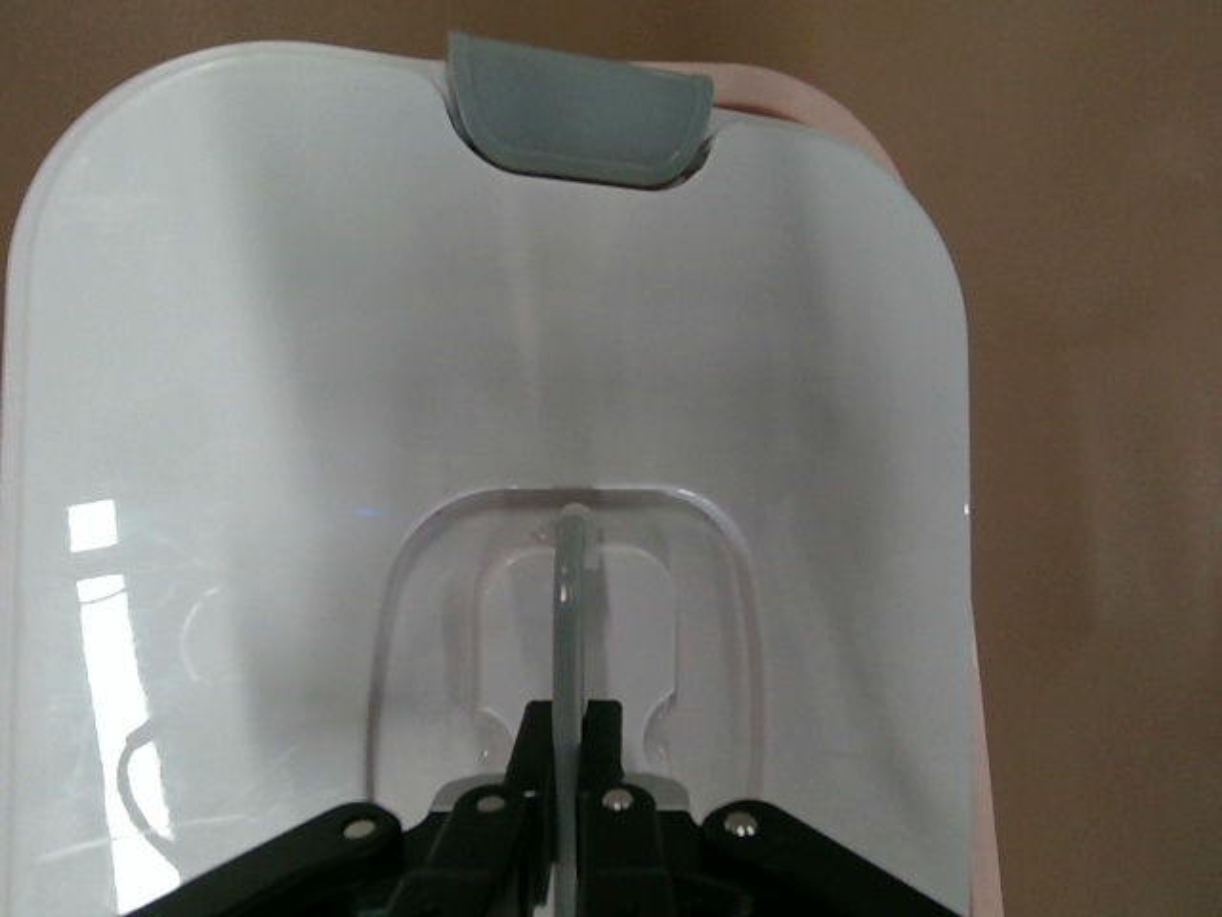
- longest extent of the grey clip: 7 cm
- the white lid distance to camera: 19 cm
